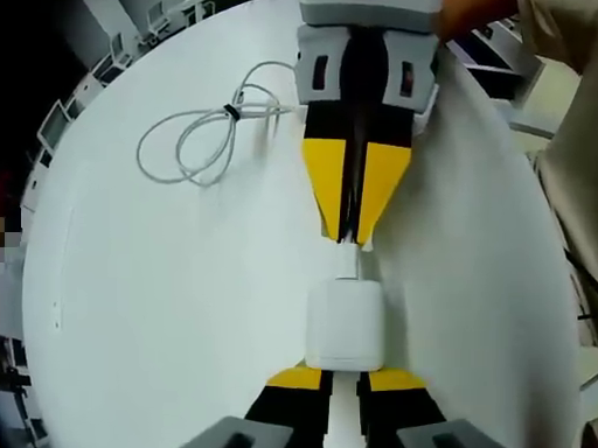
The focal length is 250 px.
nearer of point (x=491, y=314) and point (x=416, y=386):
point (x=416, y=386)
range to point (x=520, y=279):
10.3 centimetres
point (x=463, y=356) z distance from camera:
10.0 centimetres
